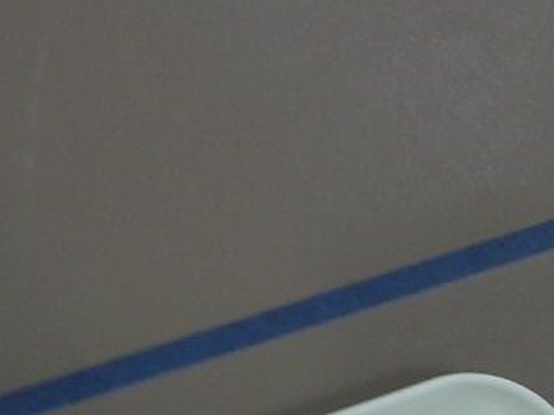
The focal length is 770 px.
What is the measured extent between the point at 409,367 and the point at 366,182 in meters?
0.060

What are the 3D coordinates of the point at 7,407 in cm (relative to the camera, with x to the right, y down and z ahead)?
(-7.7, 5.7, 21.4)

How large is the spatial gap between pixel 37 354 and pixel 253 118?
9.9cm

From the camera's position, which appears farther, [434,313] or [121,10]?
[121,10]

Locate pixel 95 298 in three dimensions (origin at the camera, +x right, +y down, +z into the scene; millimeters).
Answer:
(-54, 27, 226)

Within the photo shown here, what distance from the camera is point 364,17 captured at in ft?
0.873

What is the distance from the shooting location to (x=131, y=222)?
23.4 centimetres

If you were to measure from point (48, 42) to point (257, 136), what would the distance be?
0.073 meters

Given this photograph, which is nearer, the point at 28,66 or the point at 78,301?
the point at 78,301

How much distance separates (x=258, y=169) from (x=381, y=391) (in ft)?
0.257

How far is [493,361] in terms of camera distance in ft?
0.750

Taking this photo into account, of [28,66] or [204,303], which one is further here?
[28,66]

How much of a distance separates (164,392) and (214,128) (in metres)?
0.085

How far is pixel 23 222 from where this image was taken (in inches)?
9.17

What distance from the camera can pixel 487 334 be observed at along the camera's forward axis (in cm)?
23.2

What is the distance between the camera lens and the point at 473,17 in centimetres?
27.0

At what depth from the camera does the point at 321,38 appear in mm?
262

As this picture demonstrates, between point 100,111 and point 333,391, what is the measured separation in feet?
0.371

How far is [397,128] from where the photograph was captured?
254 millimetres

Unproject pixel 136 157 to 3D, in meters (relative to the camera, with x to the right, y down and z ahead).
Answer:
(-0.044, -0.015, 0.242)

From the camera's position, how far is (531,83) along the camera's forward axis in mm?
263
